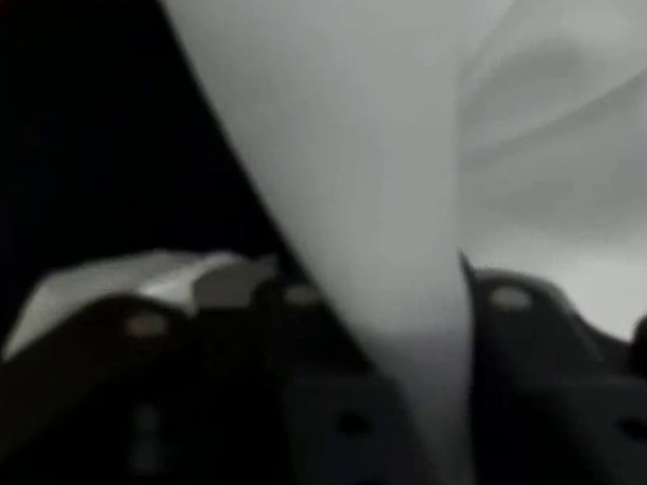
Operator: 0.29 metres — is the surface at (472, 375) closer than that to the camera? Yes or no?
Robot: Yes.
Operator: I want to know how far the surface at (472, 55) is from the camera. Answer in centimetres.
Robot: Maybe 17.7 centimetres.
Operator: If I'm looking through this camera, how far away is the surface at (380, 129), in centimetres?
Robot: It's about 14.5 centimetres away.
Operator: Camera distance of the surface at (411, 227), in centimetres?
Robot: It's about 14.0 centimetres away.
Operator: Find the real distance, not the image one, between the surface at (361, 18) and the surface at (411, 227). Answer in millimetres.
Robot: Looks like 31 millimetres.
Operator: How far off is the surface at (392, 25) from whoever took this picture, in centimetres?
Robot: It's about 15.2 centimetres away.
